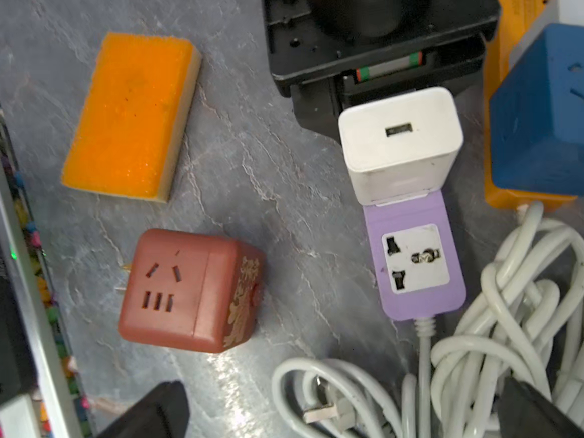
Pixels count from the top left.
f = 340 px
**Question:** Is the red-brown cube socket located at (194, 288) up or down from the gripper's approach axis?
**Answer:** down

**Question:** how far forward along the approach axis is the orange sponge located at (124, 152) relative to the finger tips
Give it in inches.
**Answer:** 6.5 inches

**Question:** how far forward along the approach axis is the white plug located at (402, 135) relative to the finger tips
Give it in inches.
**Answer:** 3.5 inches

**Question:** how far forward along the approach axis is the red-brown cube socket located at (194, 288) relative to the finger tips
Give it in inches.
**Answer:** 3.1 inches

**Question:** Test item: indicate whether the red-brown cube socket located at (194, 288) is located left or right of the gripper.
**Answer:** left

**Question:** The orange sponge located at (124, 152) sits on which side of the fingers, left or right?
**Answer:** left

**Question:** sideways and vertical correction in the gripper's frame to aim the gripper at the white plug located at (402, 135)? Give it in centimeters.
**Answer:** right 2.8 centimeters, then up 4.9 centimeters

